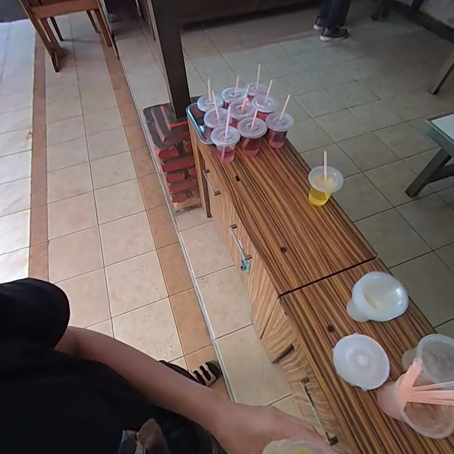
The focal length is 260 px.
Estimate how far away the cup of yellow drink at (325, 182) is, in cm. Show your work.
Opposite edges: (324, 150), (324, 204)
Actual size ≈ 15.2 cm
Size in pixels = 204 − 150 = 54 px
Distance = focal length × actual size / size in pixels = 260 × 15.2 / 54 = 73.2 cm
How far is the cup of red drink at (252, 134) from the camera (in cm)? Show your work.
Opposite edges: (252, 117), (252, 156)
Actual size ≈ 12.7 cm
Size in pixels = 156 − 117 = 39 px
Distance = focal length × actual size / size in pixels = 260 × 12.7 / 39 = 84.7 cm
